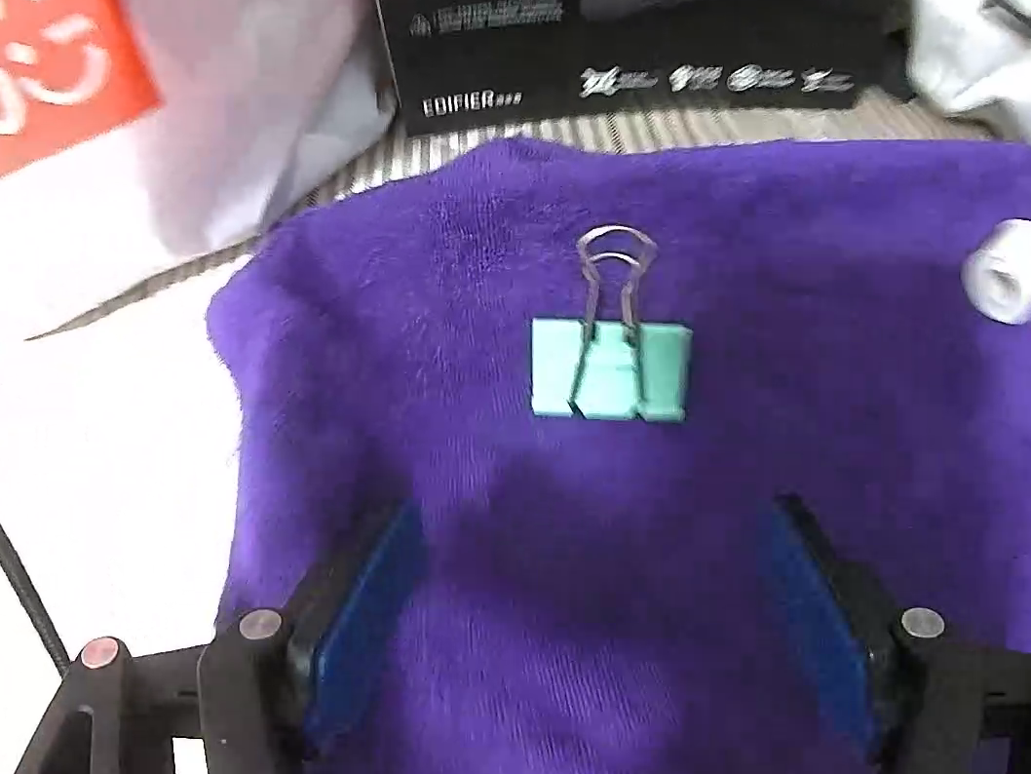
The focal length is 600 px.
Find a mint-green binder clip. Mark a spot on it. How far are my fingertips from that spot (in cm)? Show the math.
Where the fingertips would meet: at (590, 503), depth ~ 13.1 cm
Mint-green binder clip: at (591, 368), depth ~ 15.0 cm
Forward = object depth - fingertip depth = 15.0 - 13.1 = 1.9 cm
Right of the fingertips ~ 0.0 cm
Down from the fingertips ~ -2.9 cm
Straight-line distance = sqrt(forward**2 + right**2 + down**2) = sqrt(1.9**2 + 0.0**2 + (-2.9)**2) = 3.5 cm
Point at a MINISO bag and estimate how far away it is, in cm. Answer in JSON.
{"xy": [174, 83], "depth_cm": 13.2}
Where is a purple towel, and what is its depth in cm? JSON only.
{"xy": [591, 743], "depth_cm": 12.2}
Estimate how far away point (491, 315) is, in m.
0.173
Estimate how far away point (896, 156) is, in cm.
18.1
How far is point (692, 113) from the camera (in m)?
0.237
